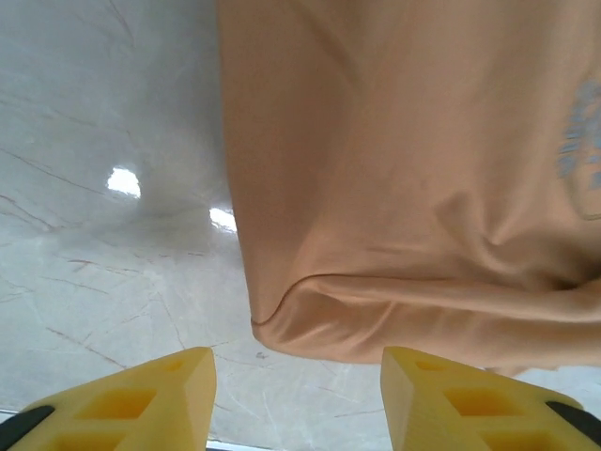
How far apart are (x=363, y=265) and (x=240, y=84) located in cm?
6.9

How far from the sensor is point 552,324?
0.504 ft

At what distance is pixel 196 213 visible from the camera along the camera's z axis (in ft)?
0.359

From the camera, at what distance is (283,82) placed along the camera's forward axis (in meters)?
0.095

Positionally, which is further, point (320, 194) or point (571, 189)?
point (571, 189)

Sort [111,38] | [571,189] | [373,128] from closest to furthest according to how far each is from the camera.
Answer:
[111,38] < [373,128] < [571,189]

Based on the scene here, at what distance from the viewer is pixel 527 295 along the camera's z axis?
0.144m

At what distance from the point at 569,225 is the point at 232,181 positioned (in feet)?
0.419

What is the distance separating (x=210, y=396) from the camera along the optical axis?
0.297 feet

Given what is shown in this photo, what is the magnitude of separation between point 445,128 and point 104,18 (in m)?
0.094

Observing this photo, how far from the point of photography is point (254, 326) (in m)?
0.110

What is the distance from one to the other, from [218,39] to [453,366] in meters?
0.092

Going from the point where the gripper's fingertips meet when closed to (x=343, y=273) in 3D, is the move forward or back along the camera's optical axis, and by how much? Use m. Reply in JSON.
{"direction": "forward", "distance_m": 0.031}

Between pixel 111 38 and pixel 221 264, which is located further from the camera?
pixel 221 264

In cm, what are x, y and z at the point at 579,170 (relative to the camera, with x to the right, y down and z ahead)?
(10.1, -2.0, 13.0)

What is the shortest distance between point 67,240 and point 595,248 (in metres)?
0.190

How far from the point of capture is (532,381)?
0.190 meters

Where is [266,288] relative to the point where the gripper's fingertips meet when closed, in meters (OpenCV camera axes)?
(-0.010, -0.016, 0.019)

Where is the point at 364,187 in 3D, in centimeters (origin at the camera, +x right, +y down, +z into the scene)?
(2.1, -1.2, 11.3)

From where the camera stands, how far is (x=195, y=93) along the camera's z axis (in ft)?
0.307

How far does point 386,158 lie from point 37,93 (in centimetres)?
9.2

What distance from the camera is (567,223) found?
0.138 meters

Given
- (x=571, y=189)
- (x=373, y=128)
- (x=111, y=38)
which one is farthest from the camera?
(x=571, y=189)

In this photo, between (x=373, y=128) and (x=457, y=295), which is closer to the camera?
(x=373, y=128)

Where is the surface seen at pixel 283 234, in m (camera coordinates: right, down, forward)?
(-0.004, 0.002, 0.110)

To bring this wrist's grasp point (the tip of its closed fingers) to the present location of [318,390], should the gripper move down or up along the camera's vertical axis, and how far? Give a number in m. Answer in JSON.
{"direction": "down", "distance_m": 0.036}

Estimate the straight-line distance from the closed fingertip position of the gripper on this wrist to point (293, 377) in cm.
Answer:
6.5
